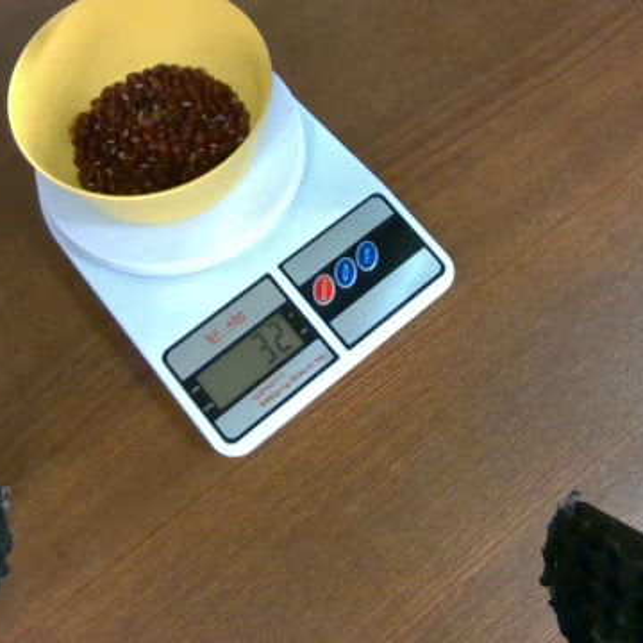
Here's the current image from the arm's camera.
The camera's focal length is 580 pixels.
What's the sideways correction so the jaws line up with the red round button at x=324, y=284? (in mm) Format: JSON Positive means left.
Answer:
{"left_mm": -19}
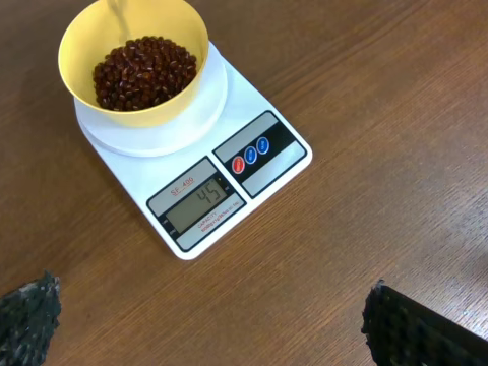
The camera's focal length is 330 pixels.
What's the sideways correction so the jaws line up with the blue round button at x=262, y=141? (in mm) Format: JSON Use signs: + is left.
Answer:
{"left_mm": -41}
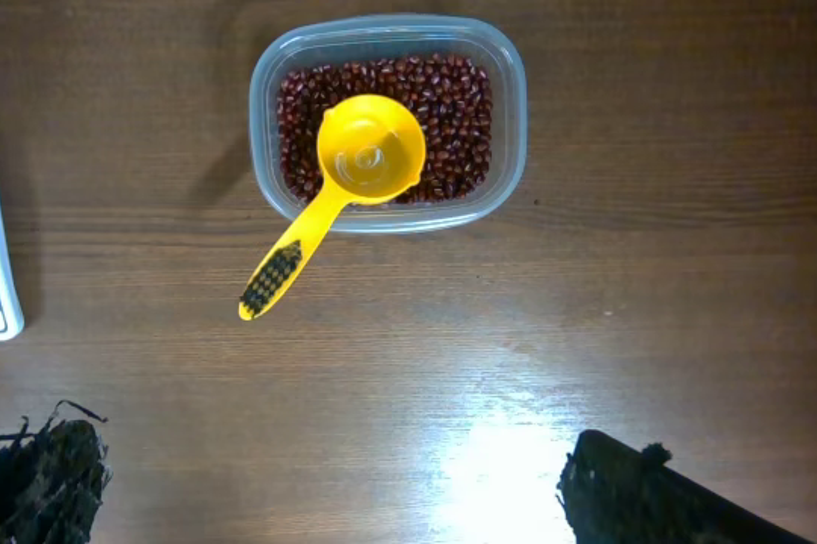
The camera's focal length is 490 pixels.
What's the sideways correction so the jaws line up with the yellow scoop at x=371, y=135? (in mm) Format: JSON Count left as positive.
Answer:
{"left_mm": -18}
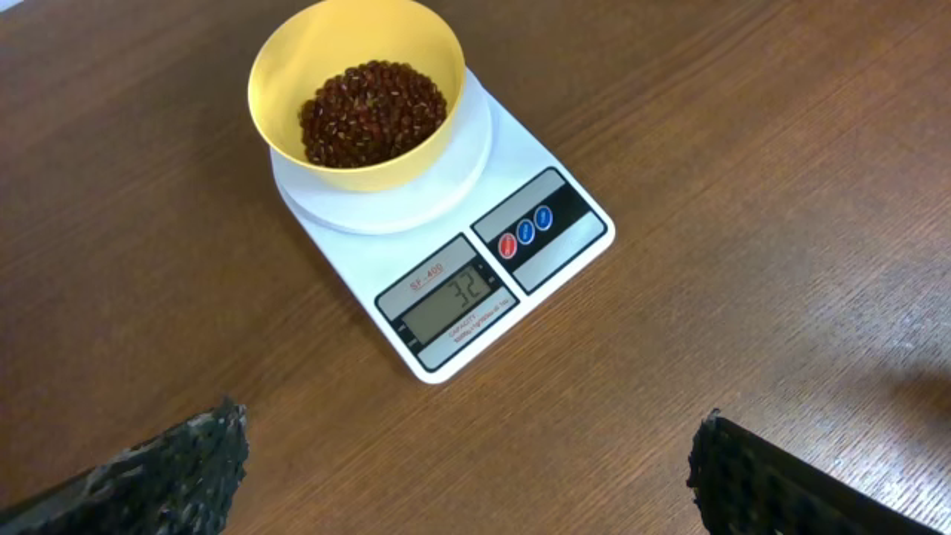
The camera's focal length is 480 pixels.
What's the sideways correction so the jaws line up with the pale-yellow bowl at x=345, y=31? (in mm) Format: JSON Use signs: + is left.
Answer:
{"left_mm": 80}
